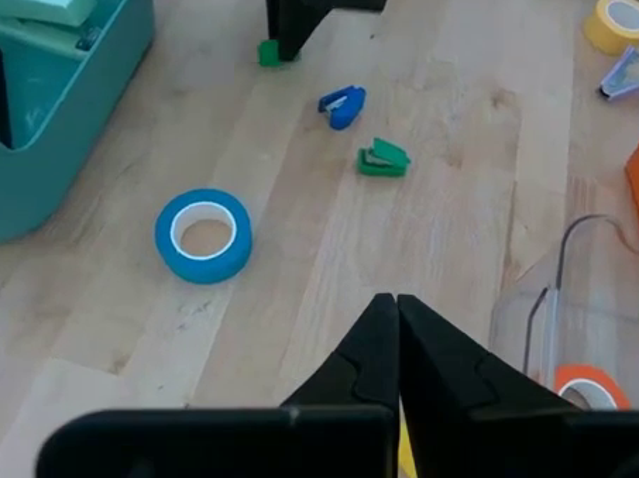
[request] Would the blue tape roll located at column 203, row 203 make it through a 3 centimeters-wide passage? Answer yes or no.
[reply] no
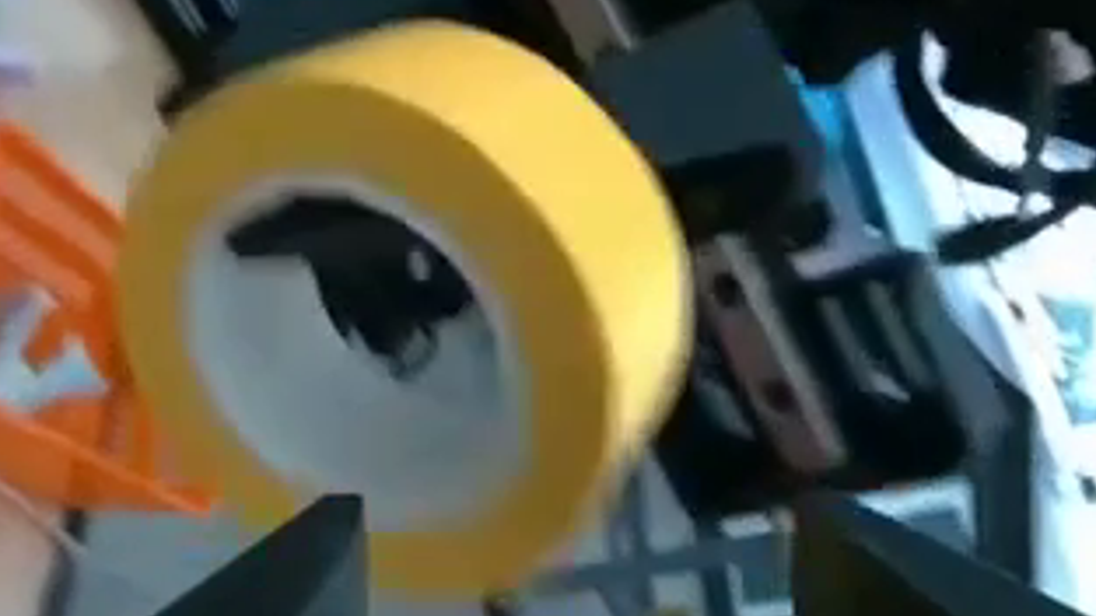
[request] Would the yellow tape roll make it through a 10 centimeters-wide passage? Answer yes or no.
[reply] yes
